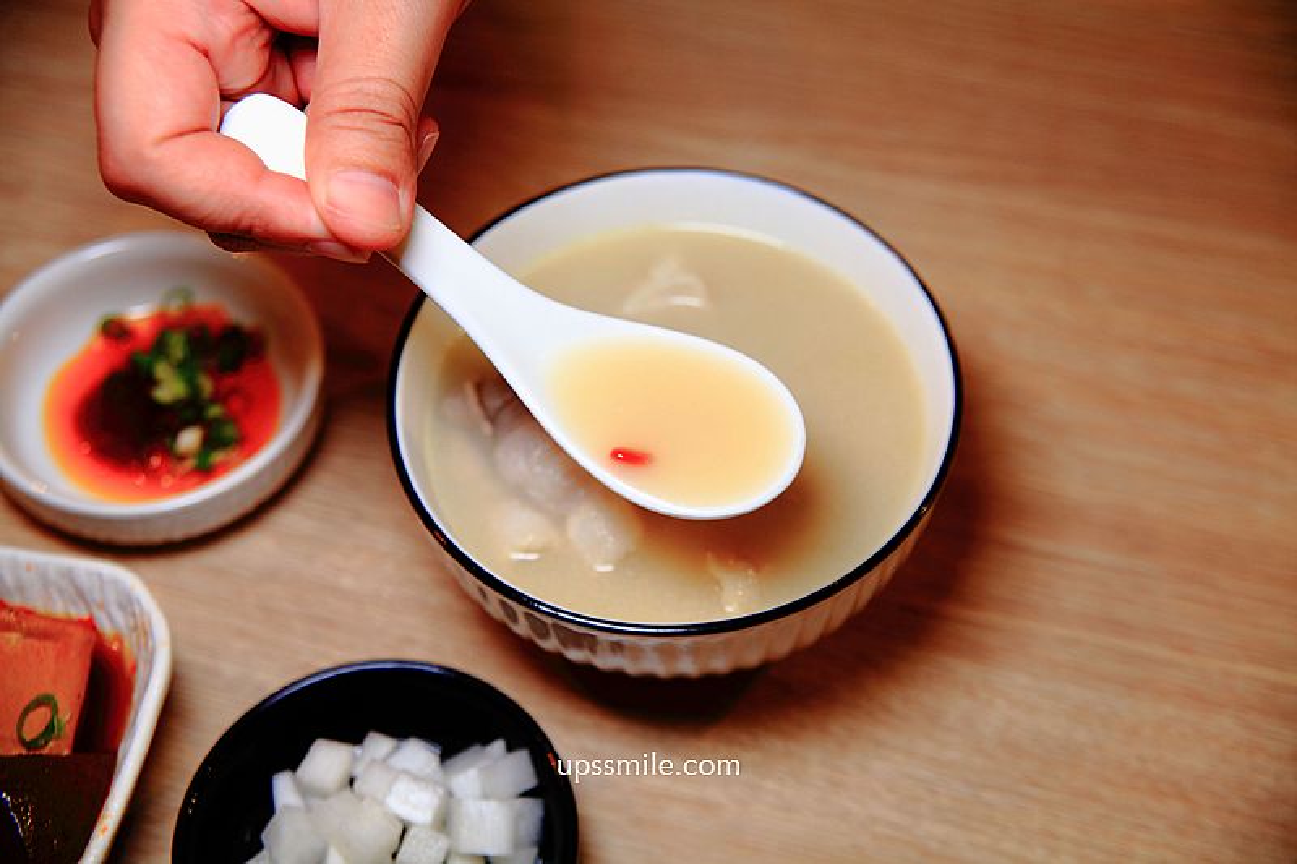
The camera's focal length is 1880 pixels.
Work out how far the black bowl at (347, 718) is from the camera's viewpoint. Use m.
Answer: approximately 0.396 m
What's the camera's distance to the white ceramic soup spoon at (590, 367)? Use m.
Answer: approximately 0.401 m
hey which is further back, the point at (5, 422) or the point at (351, 111)
Answer: the point at (5, 422)
For the log: distance between the black bowl at (347, 718) and the white ceramic soup spoon at (590, 367)? Use m.
Answer: approximately 0.090 m
What's the camera depth reading for the point at (798, 307)? Use m.
Answer: approximately 0.434 m
Guess how far the point at (1198, 474) is from the lens. Use m.
Answer: approximately 0.450 m
